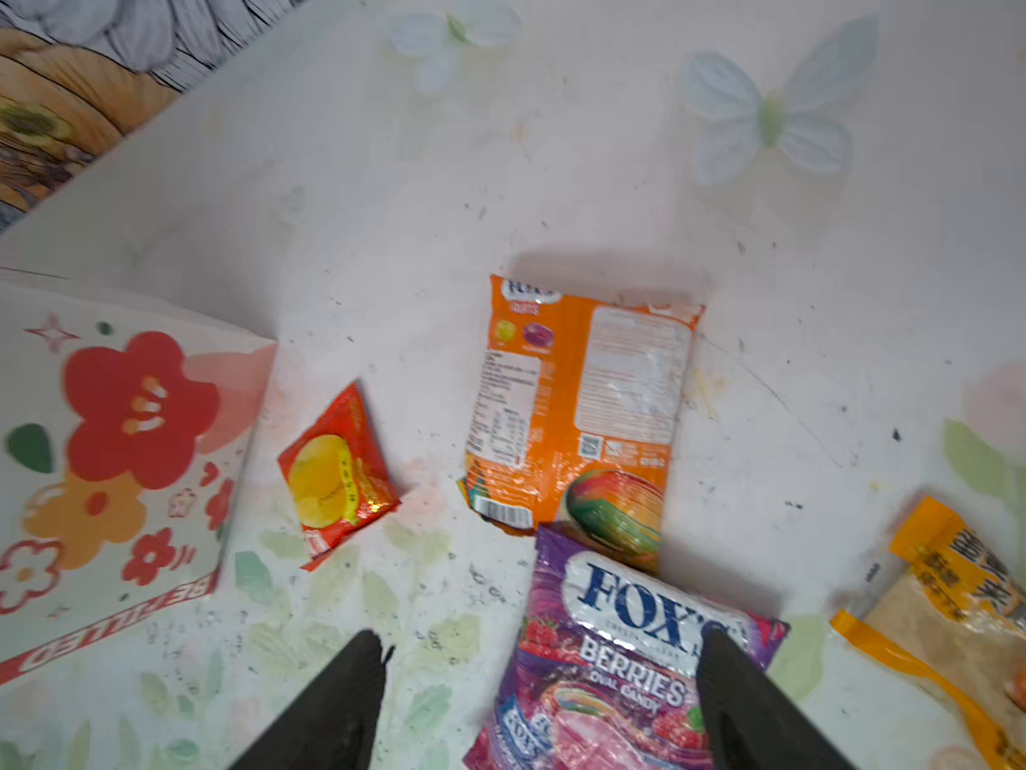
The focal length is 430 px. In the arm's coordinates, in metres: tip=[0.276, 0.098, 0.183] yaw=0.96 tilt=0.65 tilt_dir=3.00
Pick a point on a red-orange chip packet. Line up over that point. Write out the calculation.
Red-orange chip packet: at (335, 471)
Going straight down, the gripper lands at: (625, 534)
Offset right in the picture: about -0.200 m
Offset up in the picture: about 0.032 m
Picture right, in the arm's axes = (cos(yaw), sin(yaw)) = (cos(0.96), sin(0.96)) = (0.574, 0.819)
Picture up, in the arm's axes = (-sin(yaw), cos(yaw)) = (-0.819, 0.574)
Move = offset right * picture right + offset up * picture up = -0.200 * (0.574, 0.819) + 0.032 * (-0.819, 0.574) = (-0.141, -0.145) m
Goal = tip + move = (0.276, 0.098) + (-0.141, -0.145) = (0.135, -0.047) m
Length of the move = sqrt((-0.141)^2 + (-0.145)^2) = 0.202 m
Lined up already (within 0.02 m)? 0.202 >= 0.02, so no
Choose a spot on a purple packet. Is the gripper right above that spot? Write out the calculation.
Purple packet: at (596, 701)
Going straight down, the gripper lands at: (625, 534)
Offset right in the picture: about -0.015 m
Offset up in the picture: about -0.076 m
Picture right, in the arm's axes = (cos(yaw), sin(yaw)) = (cos(0.96), sin(0.96)) = (0.574, 0.819)
Picture up, in the arm's axes = (-sin(yaw), cos(yaw)) = (-0.819, 0.574)
Move = offset right * picture right + offset up * picture up = -0.015 * (0.574, 0.819) + (-0.076) * (-0.819, 0.574) = (0.054, -0.056) m
Goal = tip + move = (0.276, 0.098) + (0.054, -0.056) = (0.330, 0.042) m
Length of the move = sqrt(0.054^2 + (-0.056)^2) = 0.078 m
Lined up (within 0.02 m)? 0.078 >= 0.02, so no
